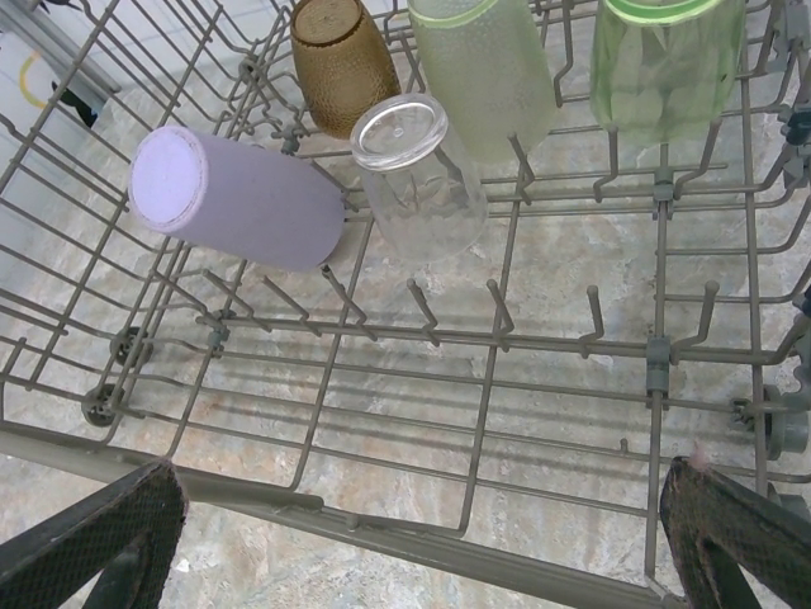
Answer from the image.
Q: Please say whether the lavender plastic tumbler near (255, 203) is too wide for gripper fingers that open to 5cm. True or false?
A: True
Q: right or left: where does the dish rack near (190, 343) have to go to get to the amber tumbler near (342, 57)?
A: Right
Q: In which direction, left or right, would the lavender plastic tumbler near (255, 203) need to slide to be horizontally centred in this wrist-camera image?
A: Right
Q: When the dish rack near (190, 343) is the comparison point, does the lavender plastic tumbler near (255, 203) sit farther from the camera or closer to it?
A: Closer
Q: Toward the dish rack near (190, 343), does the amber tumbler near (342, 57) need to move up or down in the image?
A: Down
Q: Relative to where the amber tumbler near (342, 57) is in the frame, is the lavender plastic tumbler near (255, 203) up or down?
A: Down
